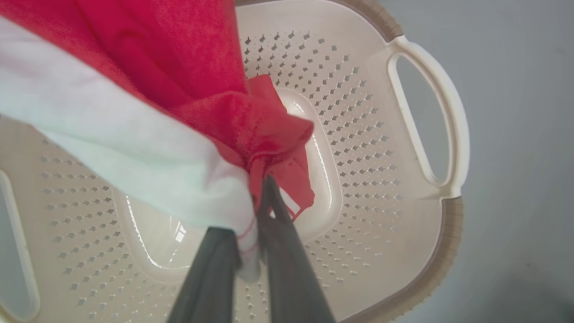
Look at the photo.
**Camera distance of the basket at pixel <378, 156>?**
The basket at pixel <378, 156> sits about 30 centimeters away.

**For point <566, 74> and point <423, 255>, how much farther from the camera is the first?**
It's 20 centimeters farther away.

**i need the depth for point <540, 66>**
Roughly 42 centimeters.

